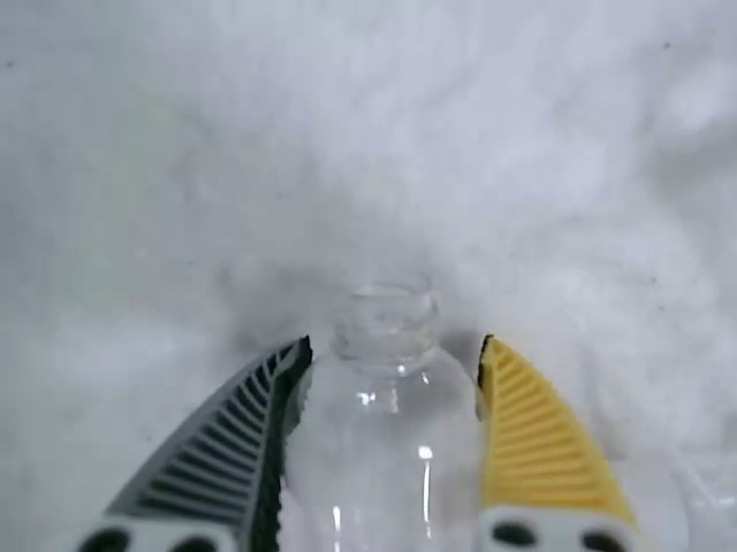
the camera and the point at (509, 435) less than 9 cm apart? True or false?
false
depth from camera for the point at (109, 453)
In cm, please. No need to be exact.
13
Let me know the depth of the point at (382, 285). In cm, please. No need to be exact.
12
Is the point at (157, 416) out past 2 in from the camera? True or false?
true
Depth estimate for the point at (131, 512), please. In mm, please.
88
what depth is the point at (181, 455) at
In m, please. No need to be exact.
0.10
